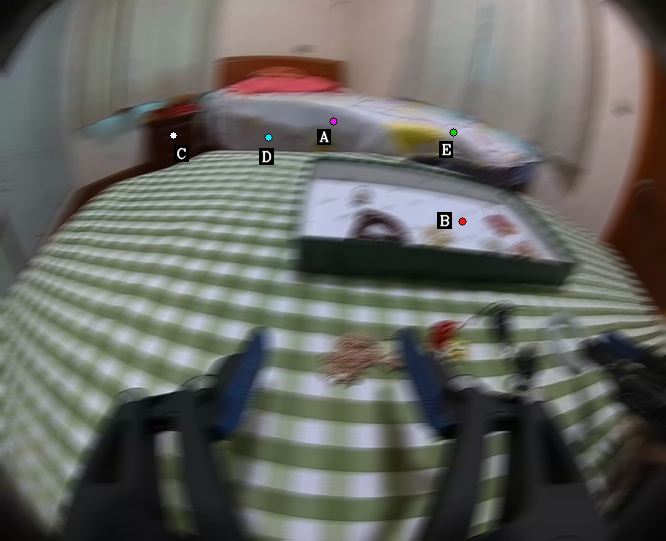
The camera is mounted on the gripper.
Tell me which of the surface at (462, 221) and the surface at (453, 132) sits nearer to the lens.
The surface at (462, 221)

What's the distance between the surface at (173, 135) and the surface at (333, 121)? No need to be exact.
Roughly 1.62 m

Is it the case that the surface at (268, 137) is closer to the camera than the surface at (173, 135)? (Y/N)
Y

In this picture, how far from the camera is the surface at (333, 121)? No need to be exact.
Roughly 0.63 m

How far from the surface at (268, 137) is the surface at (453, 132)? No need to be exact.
Roughly 0.75 m

